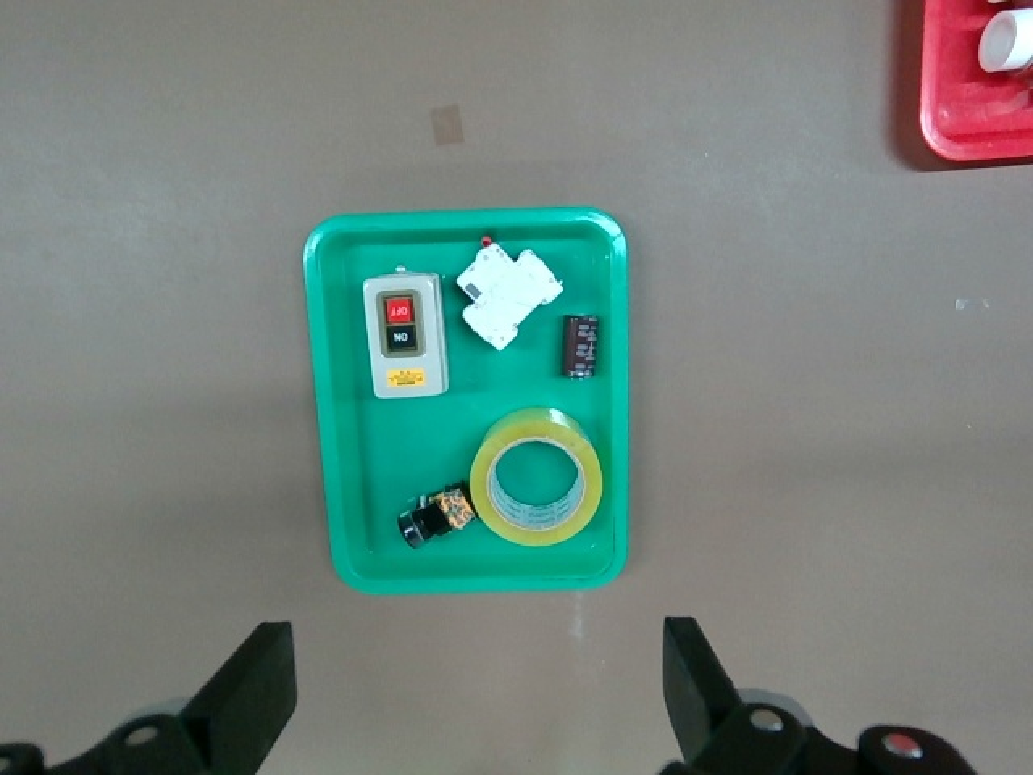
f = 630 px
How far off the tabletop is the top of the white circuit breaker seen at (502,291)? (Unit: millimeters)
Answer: It reaches 36 mm.
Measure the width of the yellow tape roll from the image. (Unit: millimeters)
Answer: It's about 110 mm across.
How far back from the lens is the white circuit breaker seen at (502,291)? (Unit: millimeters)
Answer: Roughly 506 mm.
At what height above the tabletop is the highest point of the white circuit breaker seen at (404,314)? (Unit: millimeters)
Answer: It reaches 51 mm.
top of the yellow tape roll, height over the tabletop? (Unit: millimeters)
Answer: It reaches 50 mm.
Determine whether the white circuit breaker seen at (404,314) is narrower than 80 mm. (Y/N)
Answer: Y
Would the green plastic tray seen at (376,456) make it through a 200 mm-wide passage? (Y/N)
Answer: N
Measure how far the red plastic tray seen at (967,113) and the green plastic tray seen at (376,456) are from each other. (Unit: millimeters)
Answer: 575 mm
